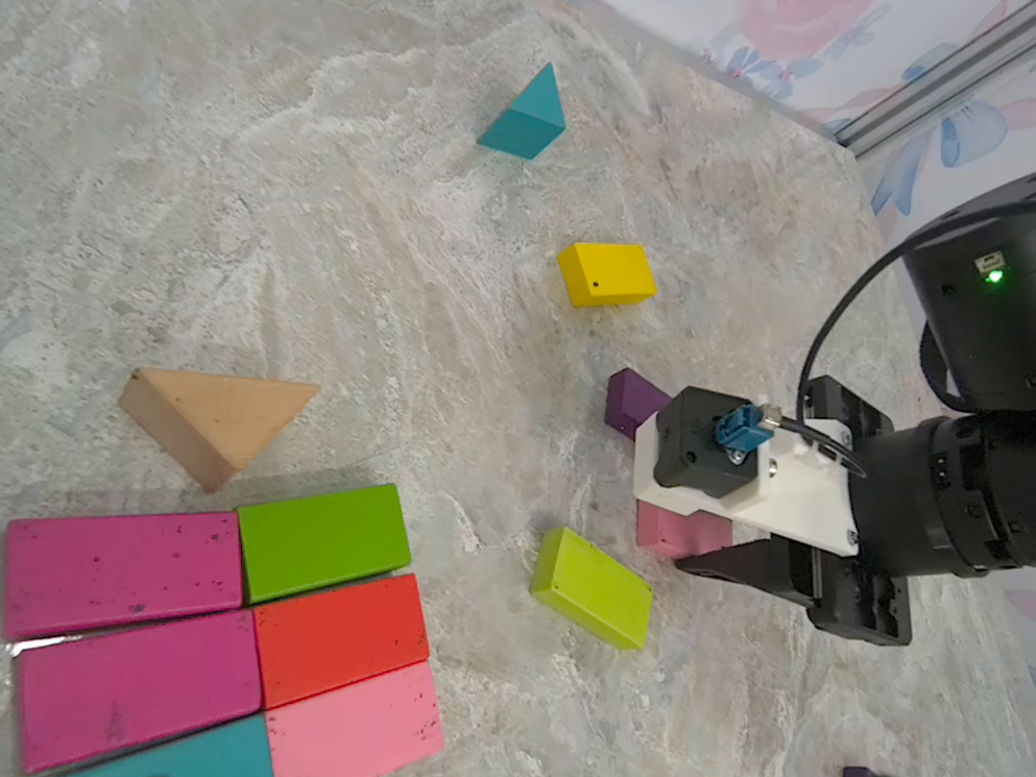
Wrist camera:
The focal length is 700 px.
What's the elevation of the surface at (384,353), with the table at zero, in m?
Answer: 0.00 metres.
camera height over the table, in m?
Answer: 0.24 metres.
